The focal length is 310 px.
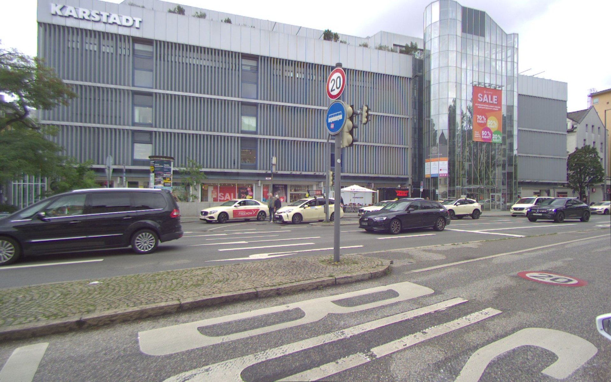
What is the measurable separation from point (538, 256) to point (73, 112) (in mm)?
38770

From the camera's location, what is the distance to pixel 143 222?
8.39 m

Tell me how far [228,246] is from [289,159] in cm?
3029

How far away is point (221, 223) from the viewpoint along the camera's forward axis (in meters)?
16.9

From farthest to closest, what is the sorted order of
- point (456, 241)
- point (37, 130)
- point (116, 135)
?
1. point (116, 135)
2. point (37, 130)
3. point (456, 241)

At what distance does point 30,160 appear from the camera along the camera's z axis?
16.5 metres

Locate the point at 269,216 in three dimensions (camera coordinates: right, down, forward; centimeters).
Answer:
(-258, 148, 2078)

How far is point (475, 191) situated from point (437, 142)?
7.89m

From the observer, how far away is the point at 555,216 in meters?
20.7

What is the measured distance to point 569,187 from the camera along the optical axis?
60.6m

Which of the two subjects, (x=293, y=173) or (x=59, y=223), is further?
(x=293, y=173)

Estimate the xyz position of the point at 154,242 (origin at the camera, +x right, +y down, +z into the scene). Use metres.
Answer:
(-4.17, 1.29, 8.55)

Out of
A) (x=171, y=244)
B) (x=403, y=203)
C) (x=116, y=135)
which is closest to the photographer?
(x=171, y=244)

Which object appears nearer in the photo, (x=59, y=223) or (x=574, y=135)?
(x=59, y=223)

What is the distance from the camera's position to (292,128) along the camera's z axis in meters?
38.7

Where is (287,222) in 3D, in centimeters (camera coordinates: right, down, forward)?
(-124, 168, 1880)

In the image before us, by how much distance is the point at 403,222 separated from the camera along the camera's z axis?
13.5m

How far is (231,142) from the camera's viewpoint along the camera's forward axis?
118 feet

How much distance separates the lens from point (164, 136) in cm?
3360

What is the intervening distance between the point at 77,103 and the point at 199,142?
11884 millimetres

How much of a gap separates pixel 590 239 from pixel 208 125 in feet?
111

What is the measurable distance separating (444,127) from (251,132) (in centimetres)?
2349

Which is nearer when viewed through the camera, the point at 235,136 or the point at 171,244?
the point at 171,244
